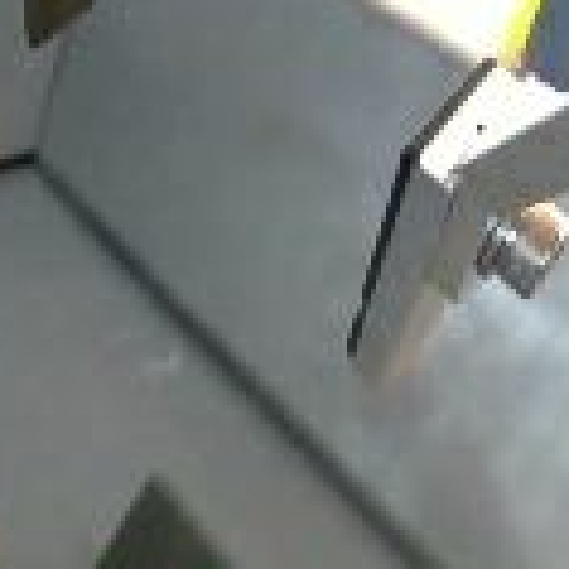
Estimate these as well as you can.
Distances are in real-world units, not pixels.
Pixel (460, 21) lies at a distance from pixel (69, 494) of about 39 cm.
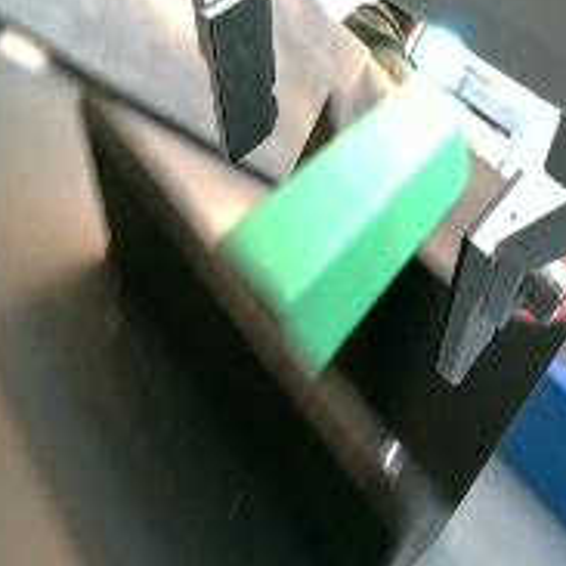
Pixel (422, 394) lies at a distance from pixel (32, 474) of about 13 cm.
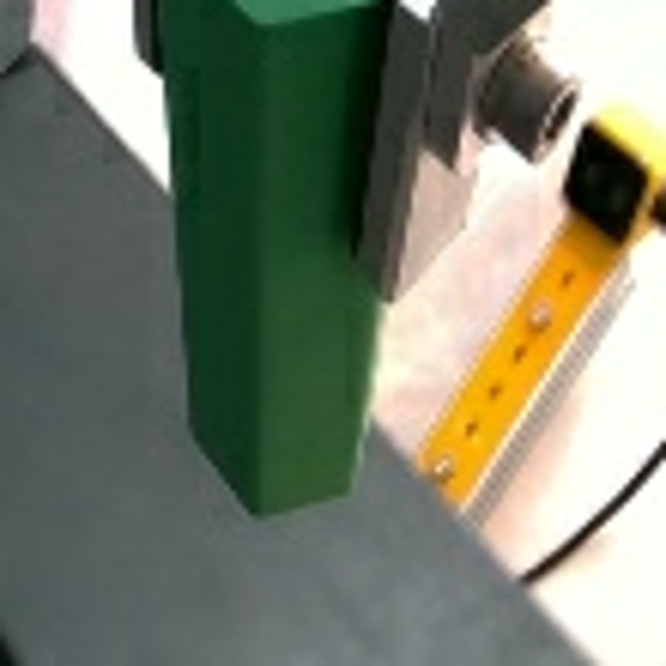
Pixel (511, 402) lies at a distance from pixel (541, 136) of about 42 cm.
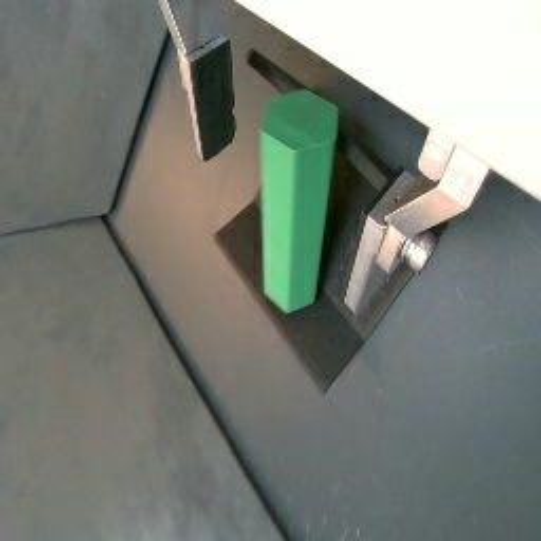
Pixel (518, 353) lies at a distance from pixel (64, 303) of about 40 cm.
